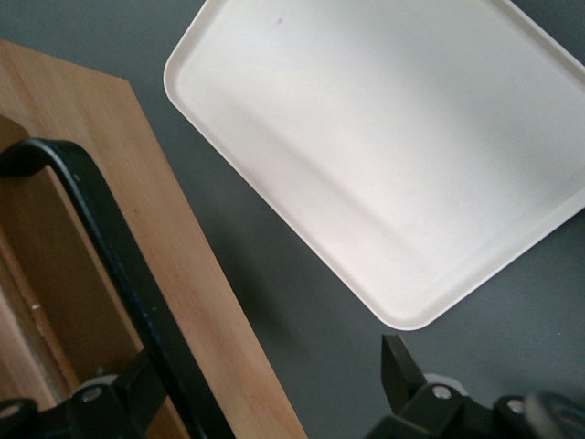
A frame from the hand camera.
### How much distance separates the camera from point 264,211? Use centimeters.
Point 264,211 sits about 39.1 centimetres away.

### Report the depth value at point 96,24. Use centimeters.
It's roughly 41.2 centimetres from the lens.

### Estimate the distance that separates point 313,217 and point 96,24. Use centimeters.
Around 34.4 centimetres.

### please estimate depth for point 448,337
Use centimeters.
Estimated at 35.5 centimetres.

